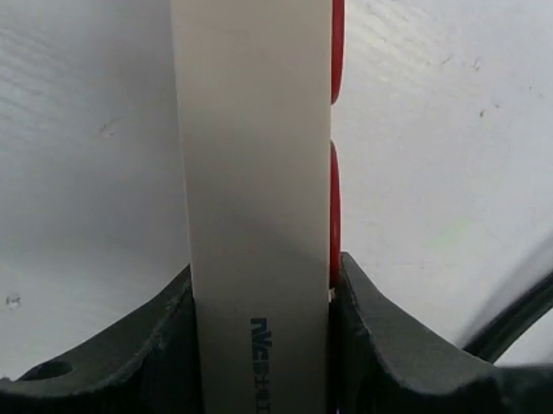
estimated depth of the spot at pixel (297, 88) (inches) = 3.6
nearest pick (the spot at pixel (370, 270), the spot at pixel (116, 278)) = spot at pixel (116, 278)
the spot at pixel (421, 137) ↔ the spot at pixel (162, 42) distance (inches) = 3.6
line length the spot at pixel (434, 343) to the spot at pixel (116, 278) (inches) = 4.4
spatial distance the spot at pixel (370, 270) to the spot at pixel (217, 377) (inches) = 3.7
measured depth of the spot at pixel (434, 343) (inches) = 3.4
